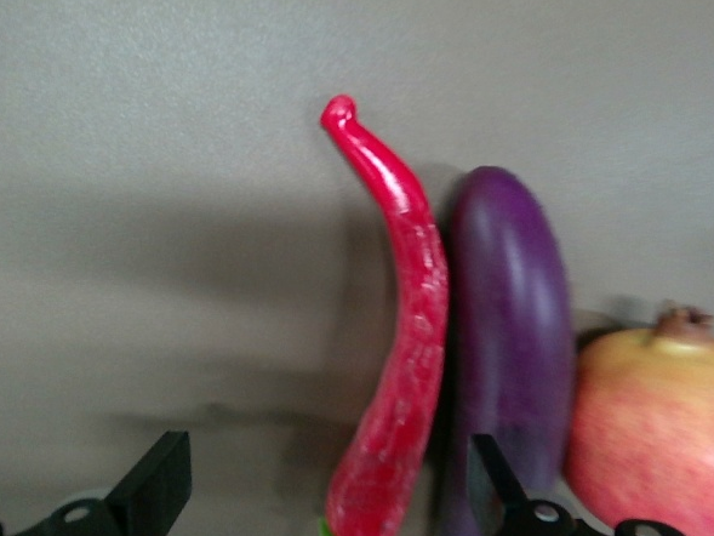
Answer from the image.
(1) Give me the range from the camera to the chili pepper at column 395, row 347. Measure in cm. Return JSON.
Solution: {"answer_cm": 16.3}
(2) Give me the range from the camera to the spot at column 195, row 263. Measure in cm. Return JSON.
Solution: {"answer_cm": 15.7}
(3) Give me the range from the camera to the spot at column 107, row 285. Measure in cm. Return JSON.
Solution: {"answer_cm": 15.3}
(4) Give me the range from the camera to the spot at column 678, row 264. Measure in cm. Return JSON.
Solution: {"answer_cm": 19.7}
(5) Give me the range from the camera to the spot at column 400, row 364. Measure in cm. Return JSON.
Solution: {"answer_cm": 16.0}
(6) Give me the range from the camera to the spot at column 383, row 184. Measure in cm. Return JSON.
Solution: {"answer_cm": 15.2}
